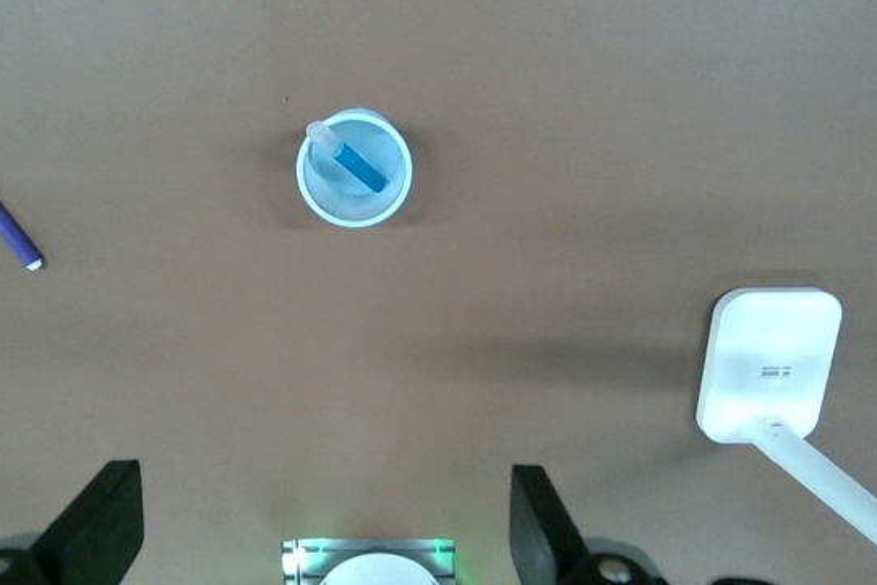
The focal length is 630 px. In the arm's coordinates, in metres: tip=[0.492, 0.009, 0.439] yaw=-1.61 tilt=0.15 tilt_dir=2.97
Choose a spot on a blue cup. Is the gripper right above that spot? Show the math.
Blue cup: at (355, 170)
Going straight down, the gripper lands at: (365, 200)
Gap right in the image ~ -0.008 m
Gap up in the image ~ 0.027 m
Image right, in the arm's axes = (cos(yaw), sin(yaw)) = (cos(-1.61), sin(-1.61)) = (-0.039, -0.999)
Image up, in the arm's axes = (-sin(yaw), cos(yaw)) = (0.999, -0.039)
Move = gap right * image right + gap up * image up = -0.008 * (-0.039, -0.999) + 0.027 * (0.999, -0.039) = (0.027, 0.007) m
New position = tip + move = (0.492, 0.009) + (0.027, 0.007) = (0.519, 0.016) m
Distance to move = sqrt(0.027**2 + 0.007**2) = 0.028 m
Lined up (within 0.02 m)? 0.028 >= 0.02, so no
